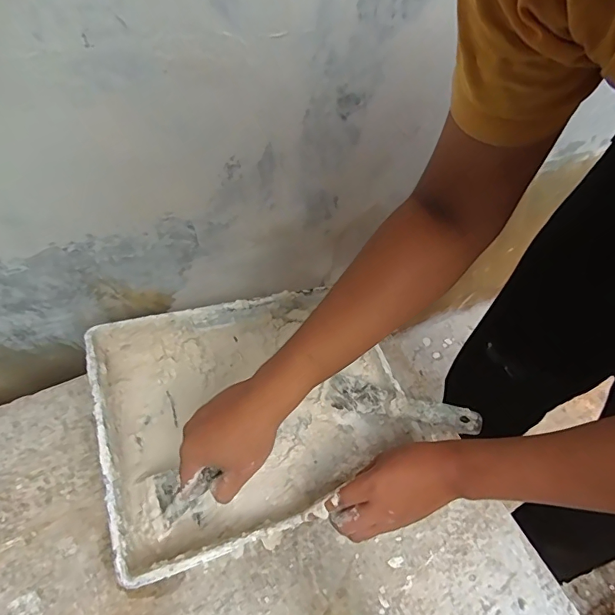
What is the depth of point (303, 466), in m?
0.498
